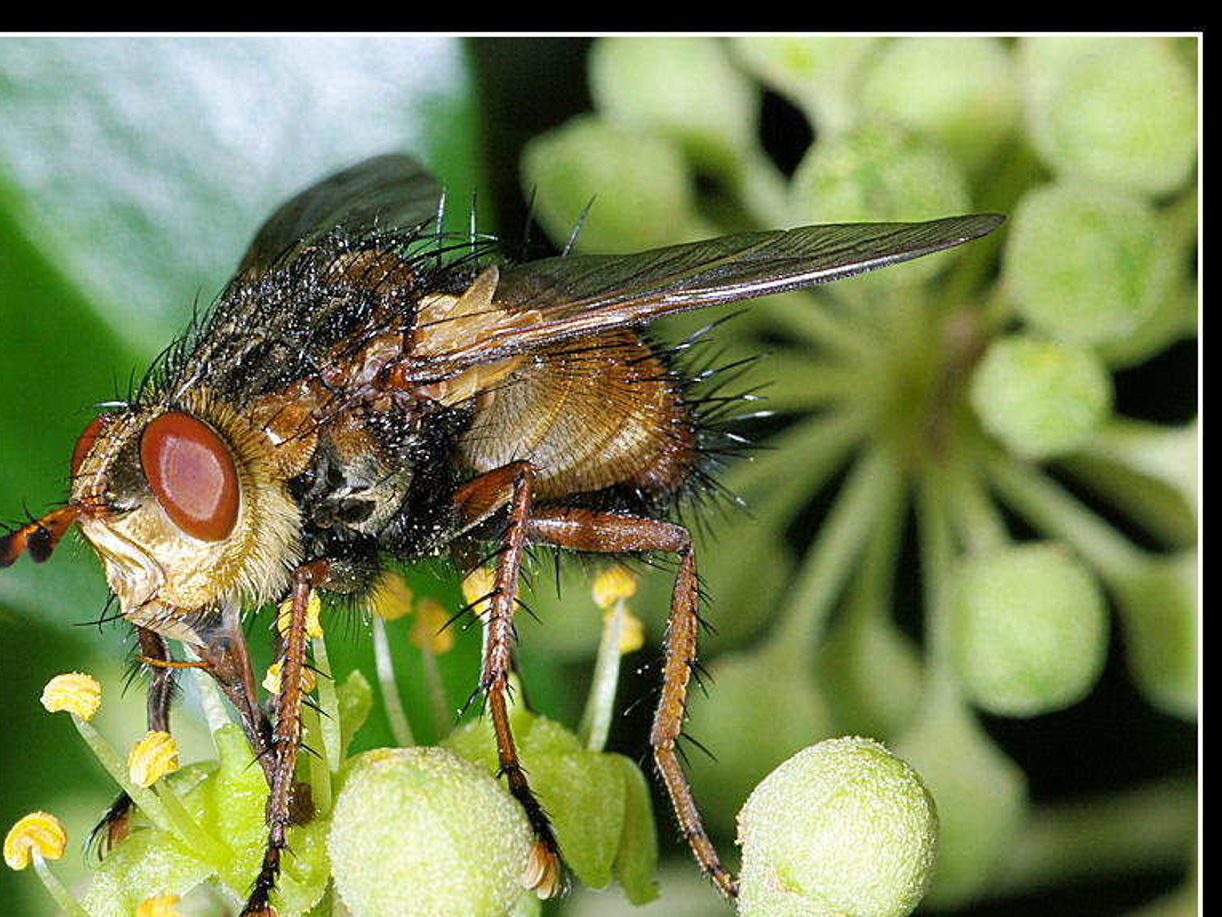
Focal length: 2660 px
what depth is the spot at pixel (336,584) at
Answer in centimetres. ~4 cm.
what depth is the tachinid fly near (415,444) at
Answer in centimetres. ~4 cm.
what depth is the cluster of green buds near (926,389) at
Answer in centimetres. ~5 cm.
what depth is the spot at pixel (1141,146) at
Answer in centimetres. ~4 cm.
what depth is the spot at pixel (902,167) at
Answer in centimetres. ~4 cm.
